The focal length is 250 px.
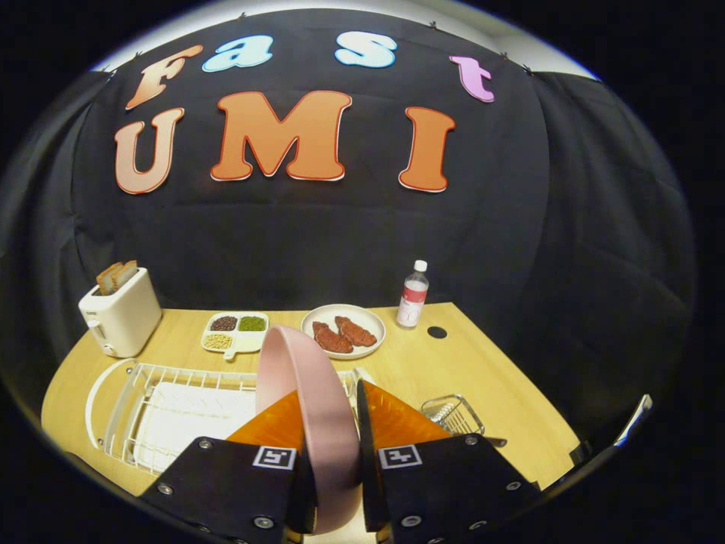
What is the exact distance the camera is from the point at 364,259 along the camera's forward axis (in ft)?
2.277

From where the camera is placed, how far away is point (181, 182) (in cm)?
48.1

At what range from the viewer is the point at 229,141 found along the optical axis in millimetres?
470

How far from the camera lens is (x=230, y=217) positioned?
0.561 meters

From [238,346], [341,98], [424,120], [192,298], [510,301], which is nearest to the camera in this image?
[238,346]

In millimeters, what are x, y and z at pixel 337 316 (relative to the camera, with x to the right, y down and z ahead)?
(-58, 122, 587)

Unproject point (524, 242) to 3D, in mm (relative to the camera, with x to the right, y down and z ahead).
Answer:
(578, -123, 736)

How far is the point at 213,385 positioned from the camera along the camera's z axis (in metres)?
0.334

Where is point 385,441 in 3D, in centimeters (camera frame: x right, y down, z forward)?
(1.1, 7.4, 7.4)

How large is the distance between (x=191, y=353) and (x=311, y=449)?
0.482 meters

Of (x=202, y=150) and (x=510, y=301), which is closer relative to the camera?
(x=202, y=150)

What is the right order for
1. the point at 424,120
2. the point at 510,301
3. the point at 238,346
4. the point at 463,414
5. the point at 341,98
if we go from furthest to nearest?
the point at 510,301 → the point at 424,120 → the point at 341,98 → the point at 238,346 → the point at 463,414

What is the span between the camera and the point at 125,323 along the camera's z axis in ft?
1.000

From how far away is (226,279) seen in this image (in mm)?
627

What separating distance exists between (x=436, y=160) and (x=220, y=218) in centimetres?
61.7

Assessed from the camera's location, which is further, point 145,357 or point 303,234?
point 303,234

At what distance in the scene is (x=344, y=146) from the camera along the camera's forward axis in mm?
552

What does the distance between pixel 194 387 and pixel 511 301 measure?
1010mm

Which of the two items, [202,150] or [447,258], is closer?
[202,150]

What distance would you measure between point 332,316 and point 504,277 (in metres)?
0.629

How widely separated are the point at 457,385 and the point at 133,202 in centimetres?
97.8

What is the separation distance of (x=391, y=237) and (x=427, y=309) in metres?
0.255

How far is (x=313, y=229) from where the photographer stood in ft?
2.060
